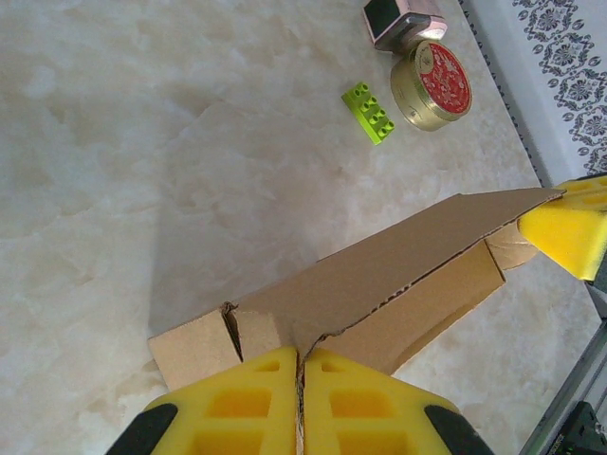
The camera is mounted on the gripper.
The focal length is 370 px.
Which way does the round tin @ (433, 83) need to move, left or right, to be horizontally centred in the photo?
left
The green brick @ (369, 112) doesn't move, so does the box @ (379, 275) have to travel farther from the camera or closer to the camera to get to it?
farther
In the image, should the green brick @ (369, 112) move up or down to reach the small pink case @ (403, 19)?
up
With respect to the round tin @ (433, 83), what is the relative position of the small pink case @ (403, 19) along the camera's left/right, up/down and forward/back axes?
3.9 centimetres to the left, 6.4 centimetres up and 1.7 centimetres back
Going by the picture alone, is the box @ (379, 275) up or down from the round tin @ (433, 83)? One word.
down
